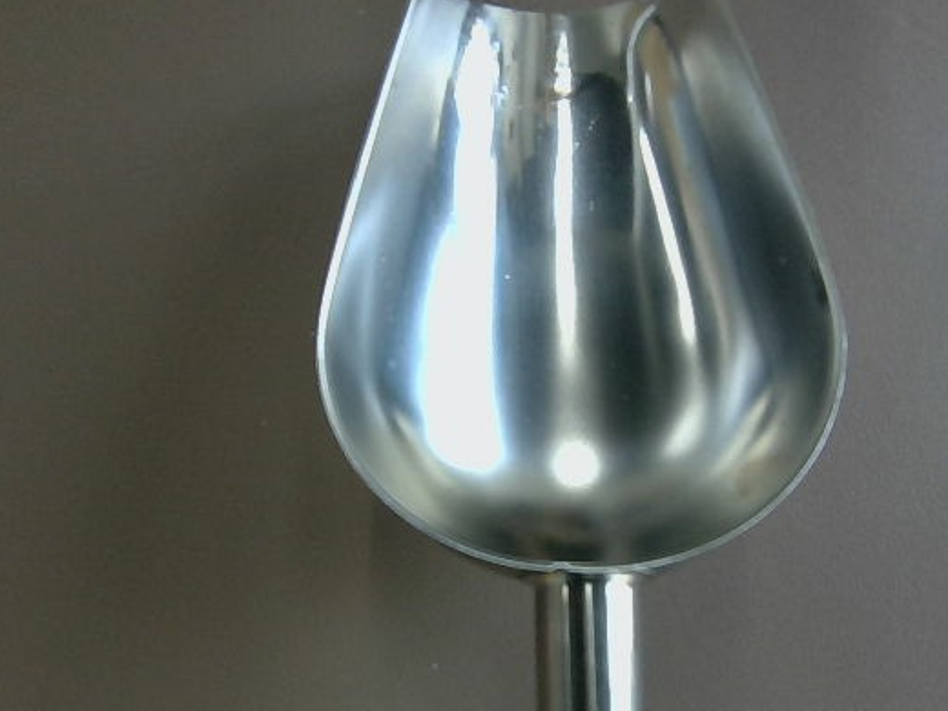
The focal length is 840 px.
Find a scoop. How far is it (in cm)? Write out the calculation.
Pixel: (582, 329)
Opposite edges: (334, 430), (826, 430)
Apparent size = 826 - 334 = 492 px
Actual size ≈ 8.9 cm
Distance = focal length * actual size / apparent size = 840 * 8.9 / 492 = 15.2 cm
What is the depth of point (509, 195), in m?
0.17
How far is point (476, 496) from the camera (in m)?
0.15
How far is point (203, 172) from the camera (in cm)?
22.7
